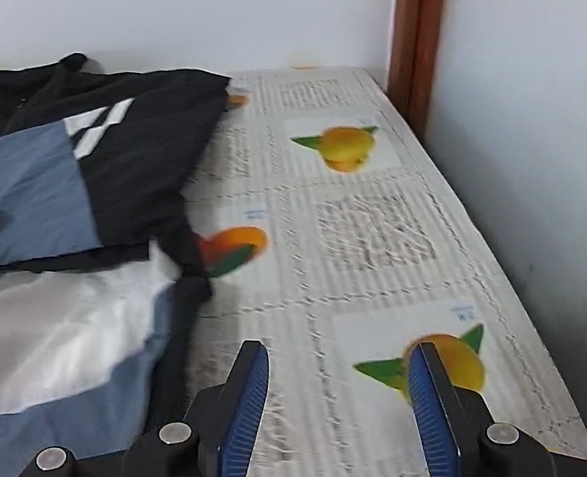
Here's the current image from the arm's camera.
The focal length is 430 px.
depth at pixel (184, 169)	32.3cm
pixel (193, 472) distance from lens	7.0cm
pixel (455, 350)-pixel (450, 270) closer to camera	Pixel (455, 350)
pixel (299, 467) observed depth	19.1cm
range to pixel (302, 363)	23.4cm
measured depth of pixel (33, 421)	19.2cm
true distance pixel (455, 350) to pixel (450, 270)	6.7cm
